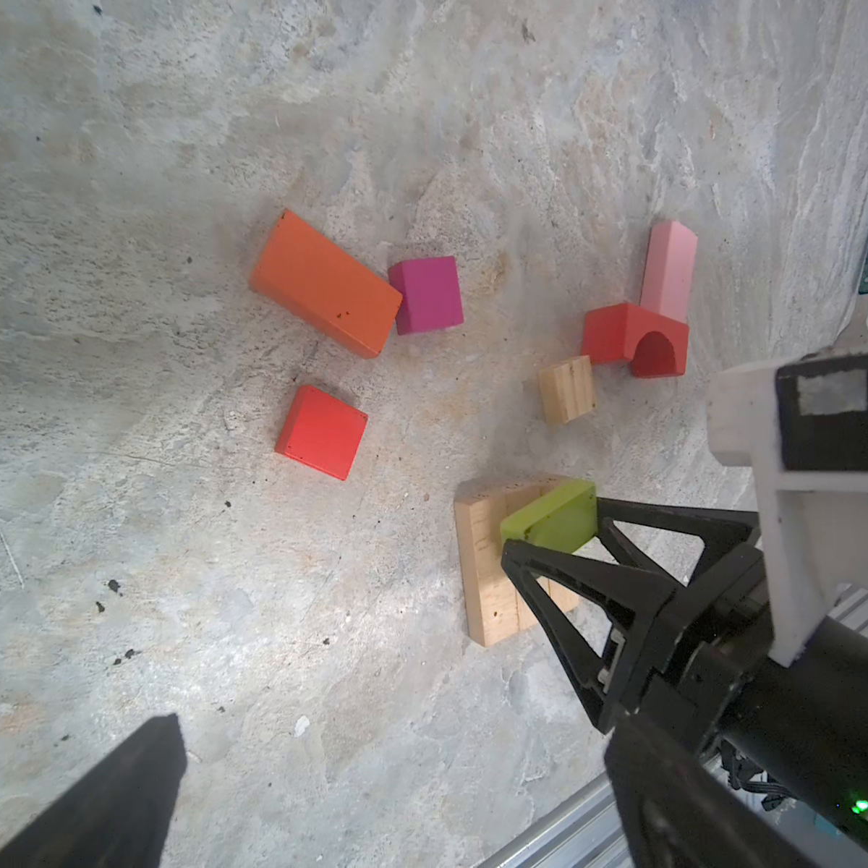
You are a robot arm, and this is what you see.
If the red arch gets towed away from the middle of the image, which side goes first, left or right? Right.
If you cut out the pink brick at (667, 266) and the red cube at (320, 429) and pasted them in a row keeping their left-to-right order, which would be leftmost, the red cube at (320, 429) or the pink brick at (667, 266)? The red cube.
Wedging a spacer between the small tan block at (566, 388) and the magenta cube at (425, 294), should it be placed just left or right of the magenta cube at (425, 294) in the image? Right.
To spot the red arch near the beginning of an edge-to-edge sweep of the photo, should the sweep begin at the left or right edge? Right.
Were the wrist camera rolled upside down about its lens axis, would the pink brick at (667, 266) show up to the right or left of the orange brick at (324, 283)? Left.
Should an alarm that triggers when the small tan block at (566, 388) is right of the gripper in the camera view stay silent? No.
